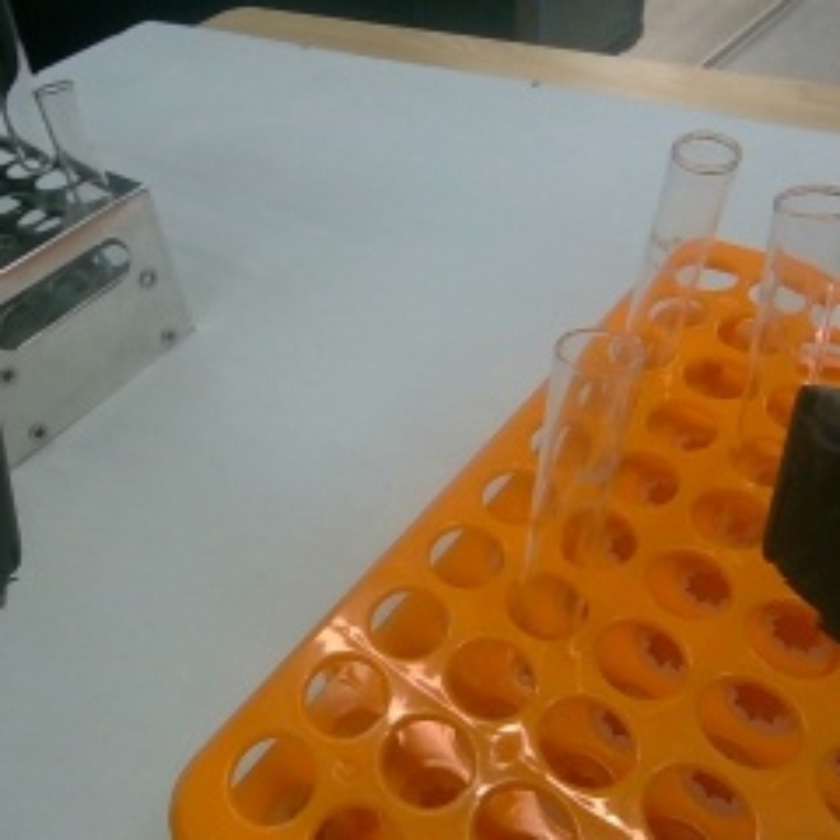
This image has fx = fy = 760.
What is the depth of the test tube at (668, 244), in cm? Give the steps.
Physical span ≈ 1.4 cm
Endpoints: (647, 238), (704, 256)
Span in pixels = √((704 - 647)² + (256 - 238)²) = 60 px
Depth = focal length × physical span / span in pixels = 760 × 1.4 / 60 = 17.7 cm
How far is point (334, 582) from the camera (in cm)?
24.2
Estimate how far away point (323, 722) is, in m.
0.16
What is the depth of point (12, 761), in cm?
21.6
